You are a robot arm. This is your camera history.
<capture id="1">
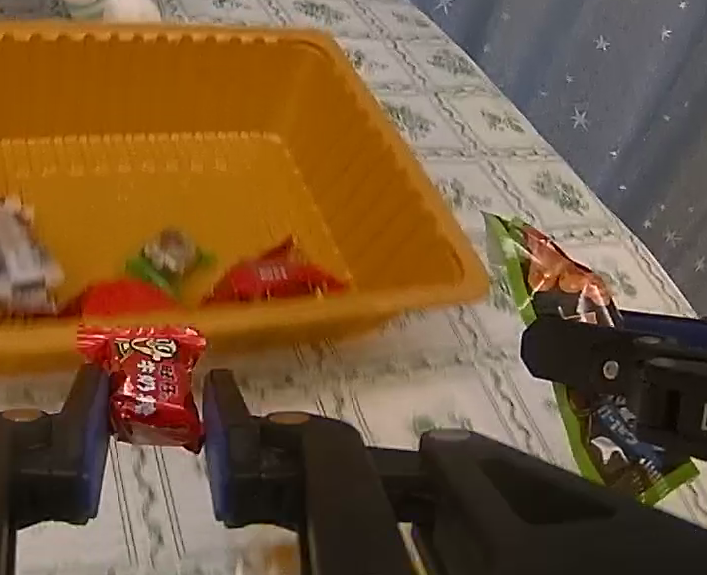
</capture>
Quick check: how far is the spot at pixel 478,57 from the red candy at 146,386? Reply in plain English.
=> Around 89.5 centimetres, point to point.
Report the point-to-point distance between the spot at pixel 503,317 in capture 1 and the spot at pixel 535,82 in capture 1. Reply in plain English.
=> Just about 62.9 centimetres.
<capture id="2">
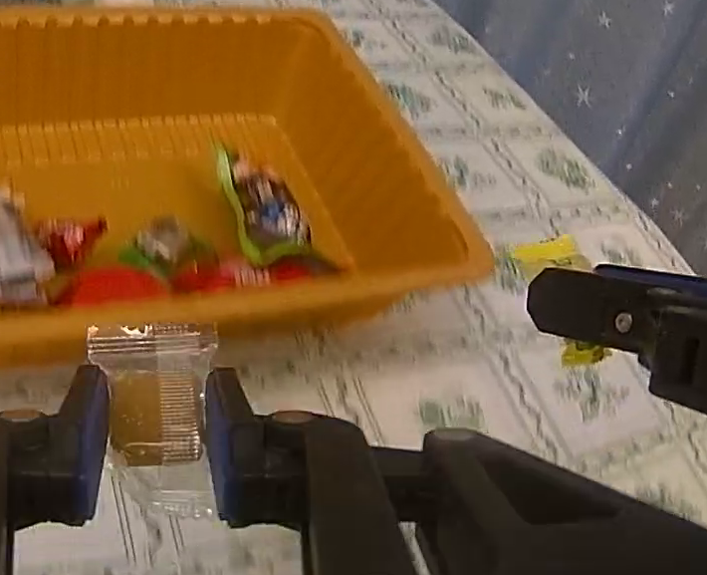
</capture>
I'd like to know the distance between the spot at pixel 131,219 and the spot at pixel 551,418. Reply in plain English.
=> Close to 24.3 centimetres.
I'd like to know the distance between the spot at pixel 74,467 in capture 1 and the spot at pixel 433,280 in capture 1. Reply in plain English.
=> ~29.7 centimetres
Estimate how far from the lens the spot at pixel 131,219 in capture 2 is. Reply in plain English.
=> The depth is 36.9 centimetres.
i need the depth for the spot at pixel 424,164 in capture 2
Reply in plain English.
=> 37.9 centimetres, roughly.
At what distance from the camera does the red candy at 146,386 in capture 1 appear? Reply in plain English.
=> I'd say 14.4 centimetres.
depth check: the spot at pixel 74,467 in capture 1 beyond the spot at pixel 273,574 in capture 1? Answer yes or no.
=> No
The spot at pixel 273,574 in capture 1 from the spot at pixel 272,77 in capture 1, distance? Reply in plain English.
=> About 29.7 centimetres apart.
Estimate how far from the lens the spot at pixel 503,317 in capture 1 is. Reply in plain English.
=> Depth: 44.5 centimetres.
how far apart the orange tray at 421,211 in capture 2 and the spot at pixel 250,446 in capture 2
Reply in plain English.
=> roughly 28.1 centimetres
